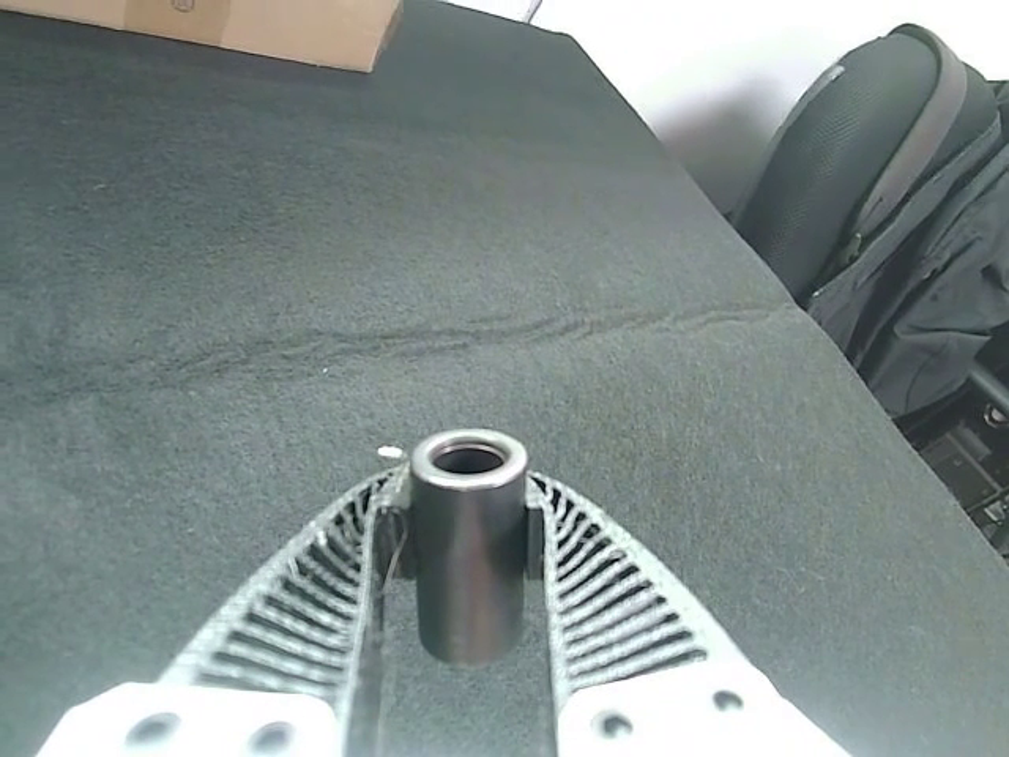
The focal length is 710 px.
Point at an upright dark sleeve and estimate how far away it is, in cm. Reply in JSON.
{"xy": [469, 552], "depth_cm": 11.9}
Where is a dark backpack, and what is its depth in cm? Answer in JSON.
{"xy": [901, 205], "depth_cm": 70.9}
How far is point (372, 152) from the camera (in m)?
0.38
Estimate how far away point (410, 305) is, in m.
0.31
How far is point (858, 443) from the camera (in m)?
0.41
